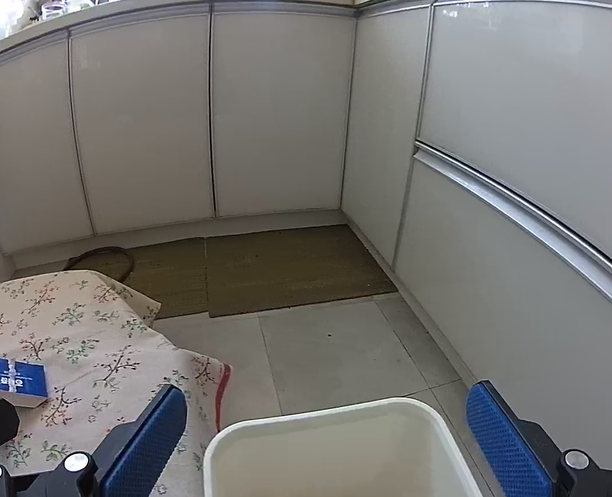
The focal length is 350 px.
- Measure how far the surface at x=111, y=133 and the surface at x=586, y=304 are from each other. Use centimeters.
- 109.4 cm.
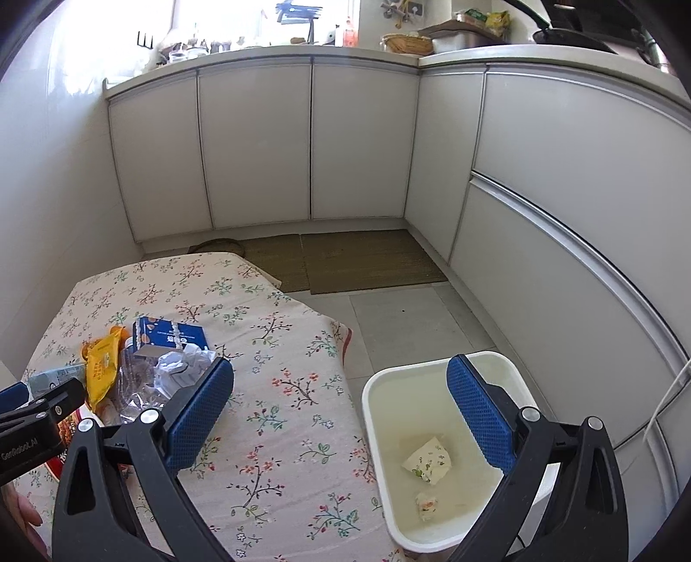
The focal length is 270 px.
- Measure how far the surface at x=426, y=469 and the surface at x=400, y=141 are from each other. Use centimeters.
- 103.5 cm.
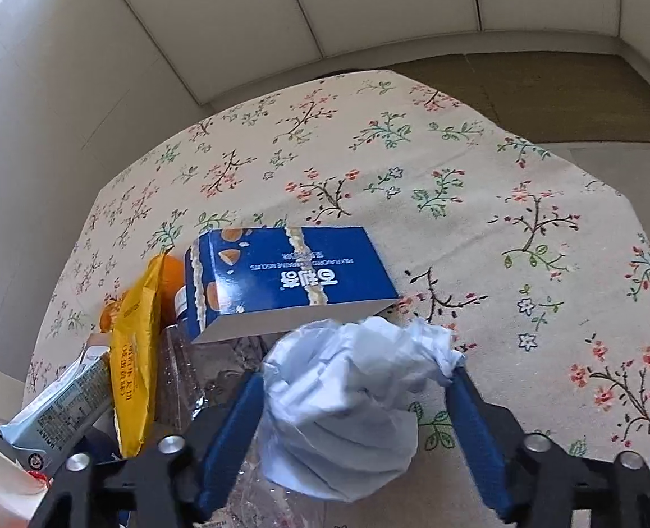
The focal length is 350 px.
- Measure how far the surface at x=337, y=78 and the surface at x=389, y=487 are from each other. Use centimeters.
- 35.2 cm.
